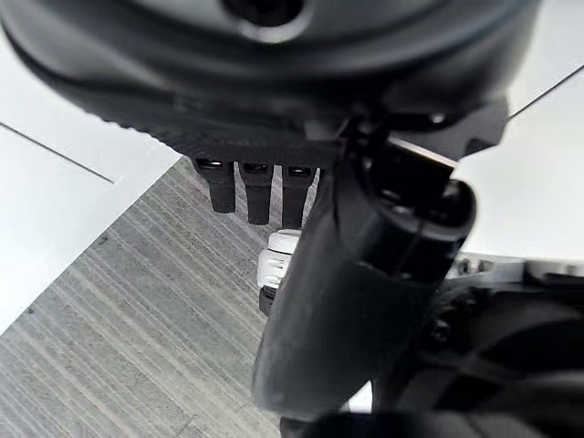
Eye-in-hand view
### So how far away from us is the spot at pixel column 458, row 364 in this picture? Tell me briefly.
Depth: 6.7cm.

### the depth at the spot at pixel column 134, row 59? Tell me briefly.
I'd say 4.5cm.

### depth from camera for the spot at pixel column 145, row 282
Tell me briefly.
Around 59.4cm.

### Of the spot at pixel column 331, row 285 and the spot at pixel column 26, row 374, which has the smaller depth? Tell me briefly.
The spot at pixel column 331, row 285 is nearer.

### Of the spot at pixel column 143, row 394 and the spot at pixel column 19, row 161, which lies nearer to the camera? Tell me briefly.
The spot at pixel column 19, row 161, by the look of it.

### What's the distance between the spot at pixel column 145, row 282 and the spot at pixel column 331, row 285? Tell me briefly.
My estimate is 64.6cm.

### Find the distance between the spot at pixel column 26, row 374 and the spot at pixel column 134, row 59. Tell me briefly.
That's roughly 82.0cm.

